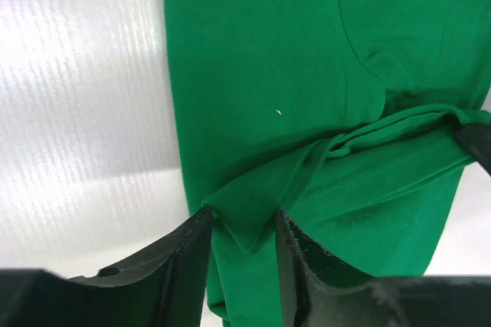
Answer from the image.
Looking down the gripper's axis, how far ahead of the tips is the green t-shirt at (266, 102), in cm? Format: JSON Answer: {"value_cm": 4.8}
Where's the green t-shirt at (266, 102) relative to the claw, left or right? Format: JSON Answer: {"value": "right"}
